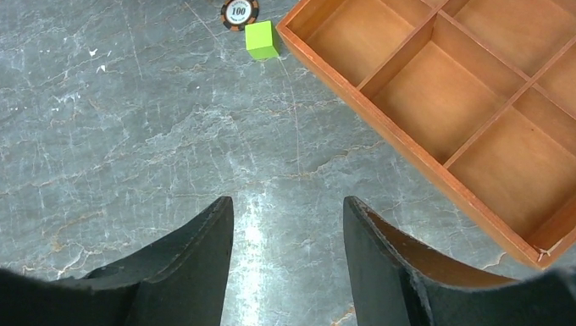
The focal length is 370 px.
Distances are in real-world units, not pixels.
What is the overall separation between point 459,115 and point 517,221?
0.092 metres

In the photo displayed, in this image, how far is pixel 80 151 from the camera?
39.5 centimetres

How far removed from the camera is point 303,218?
1.055 feet

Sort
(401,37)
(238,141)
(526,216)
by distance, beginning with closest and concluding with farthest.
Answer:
1. (526,216)
2. (401,37)
3. (238,141)

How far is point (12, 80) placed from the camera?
436 millimetres

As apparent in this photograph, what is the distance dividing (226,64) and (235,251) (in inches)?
7.08

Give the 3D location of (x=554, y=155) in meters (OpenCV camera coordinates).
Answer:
(0.203, -0.006, 0.275)

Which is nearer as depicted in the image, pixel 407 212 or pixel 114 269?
pixel 114 269

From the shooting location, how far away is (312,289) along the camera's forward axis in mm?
312

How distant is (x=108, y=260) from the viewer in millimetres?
368

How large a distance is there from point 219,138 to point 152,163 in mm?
77

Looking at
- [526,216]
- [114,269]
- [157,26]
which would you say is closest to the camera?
[114,269]

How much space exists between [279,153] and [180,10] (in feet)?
0.632

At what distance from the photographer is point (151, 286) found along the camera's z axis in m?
0.063

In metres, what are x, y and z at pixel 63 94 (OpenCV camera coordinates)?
(-0.252, -0.077, 0.412)

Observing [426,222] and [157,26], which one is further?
[157,26]

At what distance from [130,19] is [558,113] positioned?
1.344ft

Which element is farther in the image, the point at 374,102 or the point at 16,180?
the point at 16,180

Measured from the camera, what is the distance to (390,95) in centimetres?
31.3

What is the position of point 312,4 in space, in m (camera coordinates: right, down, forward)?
(0.020, -0.131, 0.302)

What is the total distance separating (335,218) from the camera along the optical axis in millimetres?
314

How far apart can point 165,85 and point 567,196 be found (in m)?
0.367

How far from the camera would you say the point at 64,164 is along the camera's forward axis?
1.306 feet
